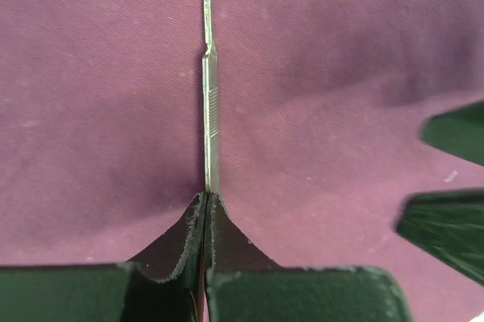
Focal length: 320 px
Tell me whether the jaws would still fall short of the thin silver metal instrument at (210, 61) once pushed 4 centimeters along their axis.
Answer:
no
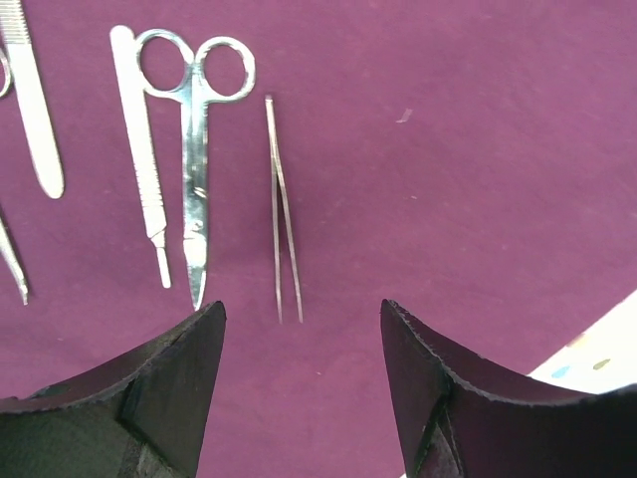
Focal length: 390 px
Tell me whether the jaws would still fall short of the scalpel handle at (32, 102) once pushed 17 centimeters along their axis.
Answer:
no
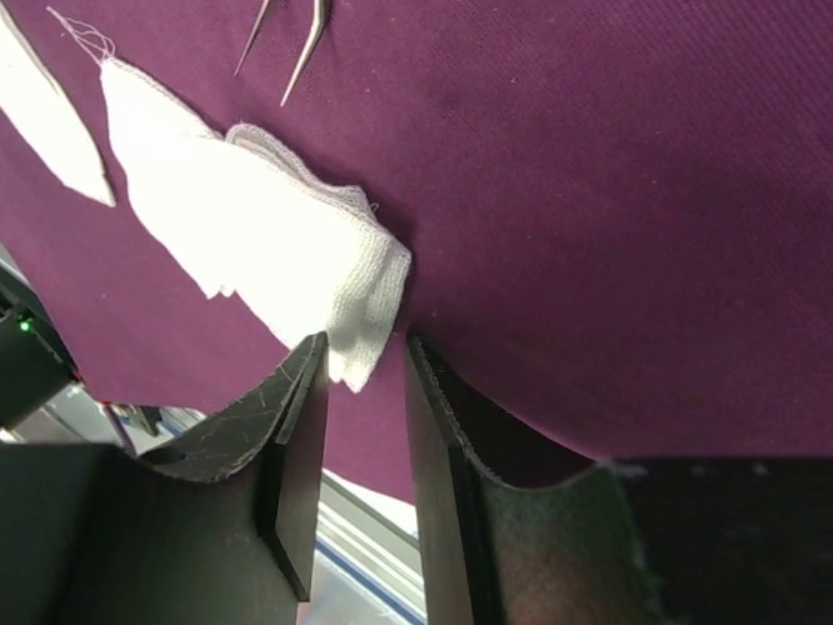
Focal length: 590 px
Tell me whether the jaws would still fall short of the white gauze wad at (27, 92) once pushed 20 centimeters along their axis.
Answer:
no
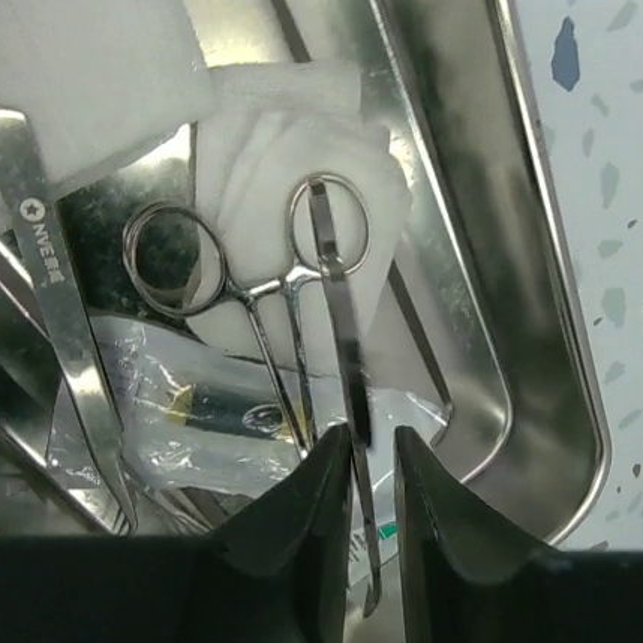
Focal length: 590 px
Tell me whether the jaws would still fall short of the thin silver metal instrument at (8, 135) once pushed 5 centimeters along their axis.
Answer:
no
